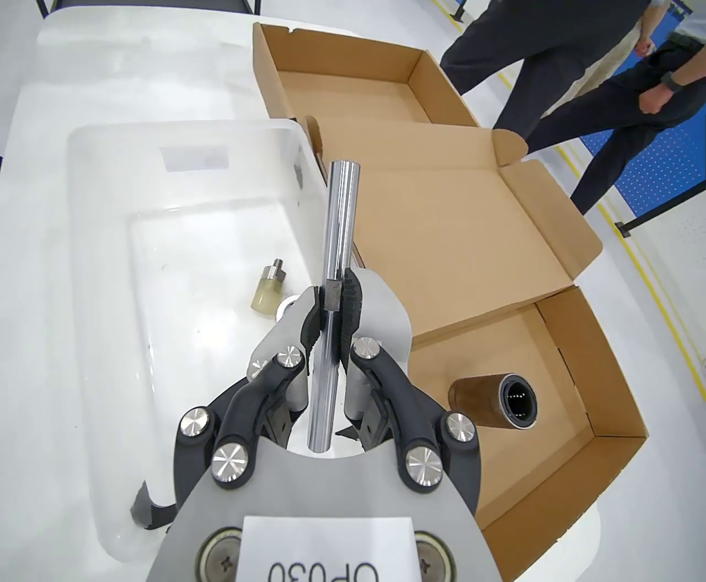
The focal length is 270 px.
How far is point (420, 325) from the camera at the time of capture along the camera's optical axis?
25.2 centimetres

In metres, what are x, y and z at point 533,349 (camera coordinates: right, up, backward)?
(0.279, -0.088, -0.355)

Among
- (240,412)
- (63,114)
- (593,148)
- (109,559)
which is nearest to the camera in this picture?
(240,412)

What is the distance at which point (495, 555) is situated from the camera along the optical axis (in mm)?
218

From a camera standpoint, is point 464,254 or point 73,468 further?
point 464,254

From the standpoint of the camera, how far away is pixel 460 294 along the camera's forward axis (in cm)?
28.0

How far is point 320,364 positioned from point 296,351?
0.046 metres

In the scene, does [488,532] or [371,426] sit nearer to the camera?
[371,426]

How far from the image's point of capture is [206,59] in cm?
40.9

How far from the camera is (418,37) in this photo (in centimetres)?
216.2

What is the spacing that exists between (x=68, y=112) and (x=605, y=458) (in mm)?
786

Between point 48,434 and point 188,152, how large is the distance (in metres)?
0.264

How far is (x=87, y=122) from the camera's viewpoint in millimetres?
316

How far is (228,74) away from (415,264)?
0.417 m

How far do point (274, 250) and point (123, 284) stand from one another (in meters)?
0.147

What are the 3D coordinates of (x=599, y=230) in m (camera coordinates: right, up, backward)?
(1.924, 0.398, -1.764)

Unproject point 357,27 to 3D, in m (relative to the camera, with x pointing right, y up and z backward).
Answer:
(0.198, 2.010, -1.966)

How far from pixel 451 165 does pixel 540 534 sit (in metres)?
0.433

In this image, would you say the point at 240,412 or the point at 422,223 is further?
the point at 422,223

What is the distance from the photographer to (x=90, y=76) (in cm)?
34.5

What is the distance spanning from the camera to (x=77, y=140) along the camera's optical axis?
0.201m

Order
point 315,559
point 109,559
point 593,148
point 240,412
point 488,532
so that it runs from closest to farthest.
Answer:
point 315,559, point 240,412, point 109,559, point 488,532, point 593,148

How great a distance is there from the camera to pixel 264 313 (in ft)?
0.888
